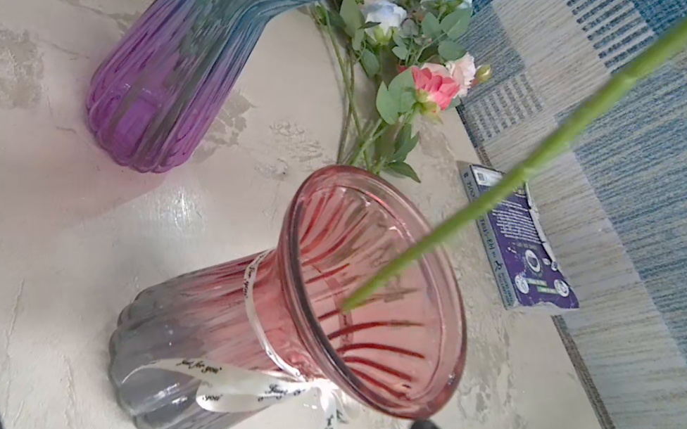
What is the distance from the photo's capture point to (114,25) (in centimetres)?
42.2

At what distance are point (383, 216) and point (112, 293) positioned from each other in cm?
21.6

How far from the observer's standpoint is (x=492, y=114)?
89.7 cm

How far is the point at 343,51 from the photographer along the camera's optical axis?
694 millimetres

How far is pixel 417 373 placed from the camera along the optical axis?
0.221 meters

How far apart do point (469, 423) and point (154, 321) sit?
1.324 feet

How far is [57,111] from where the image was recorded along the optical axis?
34.6cm

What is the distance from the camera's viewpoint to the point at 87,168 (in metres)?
0.350

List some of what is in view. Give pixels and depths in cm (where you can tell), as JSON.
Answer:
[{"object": "red vase", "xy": [285, 309]}, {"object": "purple-blue vase", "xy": [183, 62], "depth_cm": 30.3}]

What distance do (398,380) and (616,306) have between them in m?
0.666

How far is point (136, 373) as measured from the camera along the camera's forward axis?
0.272 metres

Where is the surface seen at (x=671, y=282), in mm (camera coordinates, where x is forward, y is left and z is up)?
(754, -394, -75)

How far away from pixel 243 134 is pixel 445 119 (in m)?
0.420

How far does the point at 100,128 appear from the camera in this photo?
0.345 m

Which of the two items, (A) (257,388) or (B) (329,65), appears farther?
(B) (329,65)

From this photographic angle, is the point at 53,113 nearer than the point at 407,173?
Yes

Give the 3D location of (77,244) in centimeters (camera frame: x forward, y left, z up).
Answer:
(32.3, 20.0, -2.3)

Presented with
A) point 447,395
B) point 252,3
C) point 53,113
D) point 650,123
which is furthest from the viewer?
point 650,123
